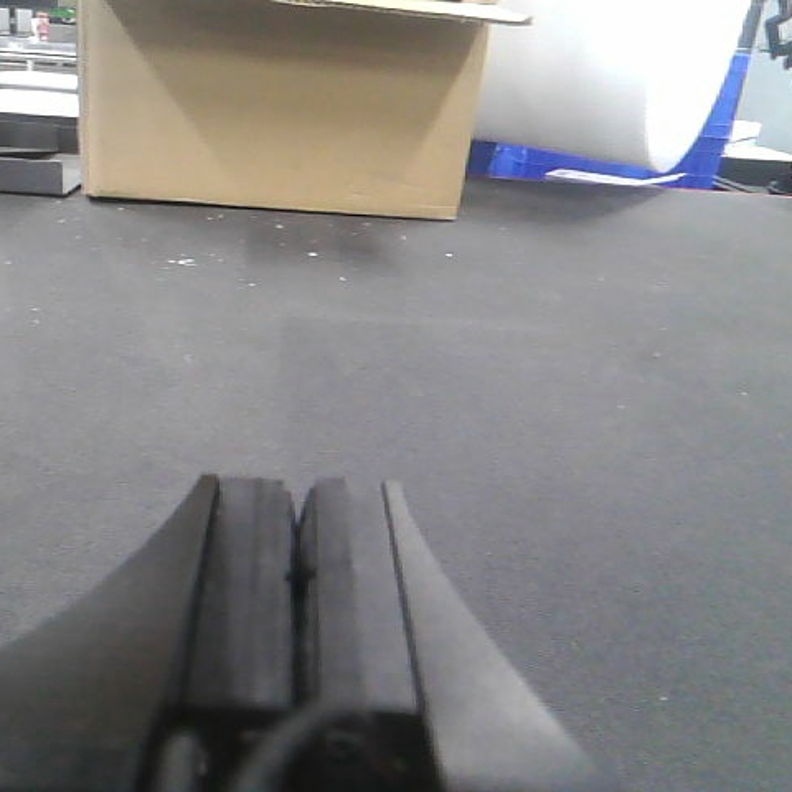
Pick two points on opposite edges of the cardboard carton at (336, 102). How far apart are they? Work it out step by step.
Actual size ≈ 43.6 cm
Endpoints: (83, 88), (473, 111)
Apparent size = sqrt((473 - 83)^2 + (111 - 88)^2) = 391 px
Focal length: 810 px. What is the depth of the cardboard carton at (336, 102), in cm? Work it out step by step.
Depth = focal length * actual size / apparent size = 810 * 43.6 / 391 = 90.3 cm
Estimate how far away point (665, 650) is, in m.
0.311
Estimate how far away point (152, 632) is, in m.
0.076
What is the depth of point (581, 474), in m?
0.431
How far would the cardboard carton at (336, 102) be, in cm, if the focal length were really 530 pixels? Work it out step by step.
Depth = focal length * actual size / apparent size = 530 * 43.6 / 391 = 59.1 cm
